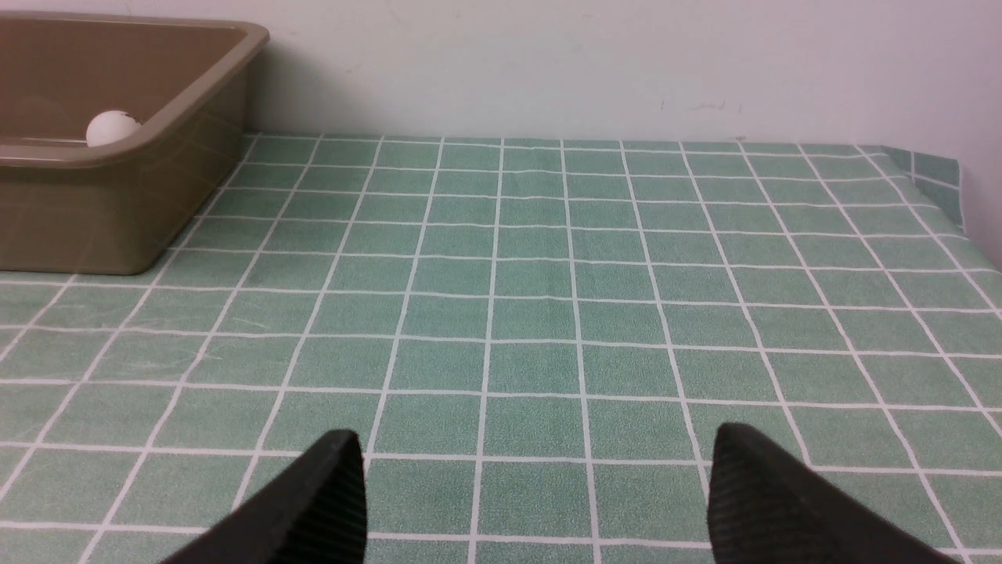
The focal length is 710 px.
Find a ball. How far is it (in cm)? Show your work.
Location: (113, 126)
Edges: (86, 134), (133, 118)
Apparent span = √((133 − 86)² + (134 − 118)²) = 50 px
Physical span ≈ 3.4 cm
Depth = focal length × physical span / apparent span = 710 × 3.4 / 50 = 48.3 cm
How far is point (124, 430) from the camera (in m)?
0.318
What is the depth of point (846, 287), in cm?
41.8
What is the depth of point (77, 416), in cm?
32.4
